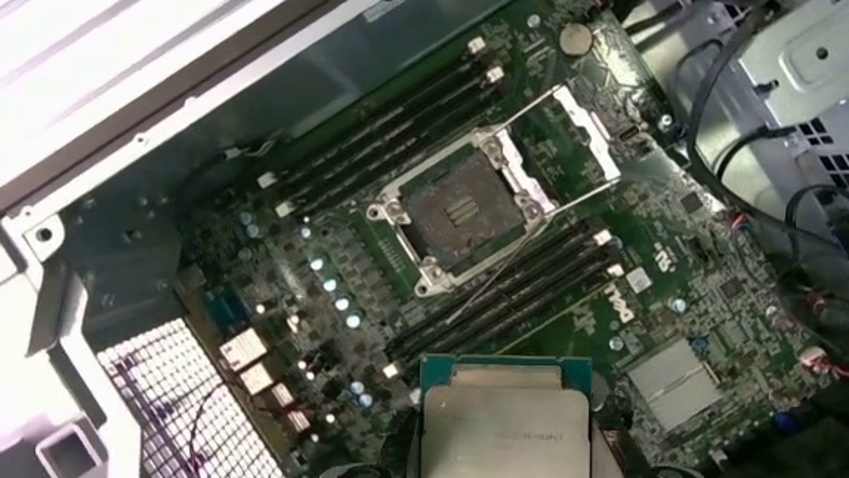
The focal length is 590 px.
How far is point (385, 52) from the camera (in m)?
0.31
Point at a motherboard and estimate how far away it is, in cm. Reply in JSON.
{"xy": [500, 202], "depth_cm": 35.9}
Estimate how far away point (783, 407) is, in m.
0.36
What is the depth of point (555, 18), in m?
0.36
